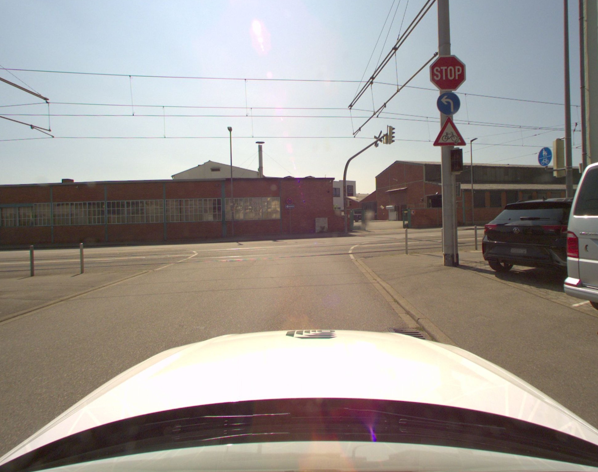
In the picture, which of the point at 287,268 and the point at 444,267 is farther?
the point at 287,268

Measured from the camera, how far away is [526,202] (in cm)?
581

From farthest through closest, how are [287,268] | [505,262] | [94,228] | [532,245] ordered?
[94,228] → [287,268] → [505,262] → [532,245]

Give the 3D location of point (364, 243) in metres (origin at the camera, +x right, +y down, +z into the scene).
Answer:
(3.24, 0.34, 14.84)

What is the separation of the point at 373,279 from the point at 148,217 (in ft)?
81.4

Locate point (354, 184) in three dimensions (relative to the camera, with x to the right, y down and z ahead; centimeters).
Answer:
(1415, -1308, 7562)

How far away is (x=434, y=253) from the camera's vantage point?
393 inches

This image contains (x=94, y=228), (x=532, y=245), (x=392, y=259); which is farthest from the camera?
(x=94, y=228)

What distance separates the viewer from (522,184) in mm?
39676

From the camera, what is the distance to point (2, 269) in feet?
33.1

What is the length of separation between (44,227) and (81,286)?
26.7m

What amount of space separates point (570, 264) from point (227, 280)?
595 cm

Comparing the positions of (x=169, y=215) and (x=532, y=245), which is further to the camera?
(x=169, y=215)

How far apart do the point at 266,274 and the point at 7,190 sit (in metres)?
32.0

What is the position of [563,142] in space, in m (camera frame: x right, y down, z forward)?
(8.03, -2.80, 8.73)

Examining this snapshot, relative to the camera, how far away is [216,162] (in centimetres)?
4218

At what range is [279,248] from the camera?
13.6 meters

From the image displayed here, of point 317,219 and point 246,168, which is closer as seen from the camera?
point 317,219

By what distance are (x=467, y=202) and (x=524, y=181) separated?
17858 mm

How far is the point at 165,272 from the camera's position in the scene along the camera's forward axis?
8201 mm

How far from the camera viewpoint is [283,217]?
27.5 metres

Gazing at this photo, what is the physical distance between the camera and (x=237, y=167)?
42.1m

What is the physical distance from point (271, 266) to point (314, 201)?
772 inches
